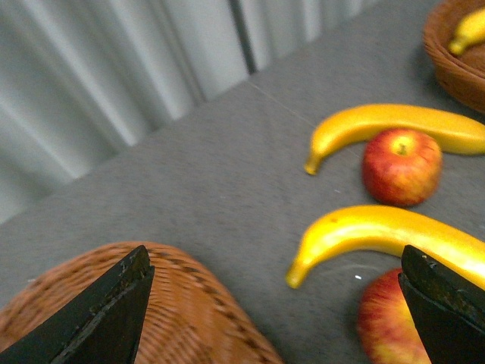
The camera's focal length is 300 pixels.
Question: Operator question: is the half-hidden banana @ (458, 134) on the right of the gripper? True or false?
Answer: True.

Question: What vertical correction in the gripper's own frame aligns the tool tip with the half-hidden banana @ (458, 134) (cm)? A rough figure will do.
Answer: 4 down

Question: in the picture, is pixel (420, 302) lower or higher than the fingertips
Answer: Lower.

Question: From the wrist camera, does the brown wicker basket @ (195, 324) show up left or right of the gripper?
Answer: left

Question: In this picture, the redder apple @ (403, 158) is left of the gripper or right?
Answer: right

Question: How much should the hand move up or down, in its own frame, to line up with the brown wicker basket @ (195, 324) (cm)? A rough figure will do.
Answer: 16 down

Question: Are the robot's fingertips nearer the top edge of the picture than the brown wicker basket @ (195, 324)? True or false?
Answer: True.

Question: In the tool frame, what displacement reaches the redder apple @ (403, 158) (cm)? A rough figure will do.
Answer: 13 right, 4 down, 16 forward

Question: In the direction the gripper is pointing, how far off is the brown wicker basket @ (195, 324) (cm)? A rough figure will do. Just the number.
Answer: 8

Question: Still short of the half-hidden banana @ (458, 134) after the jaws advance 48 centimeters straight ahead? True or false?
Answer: False.

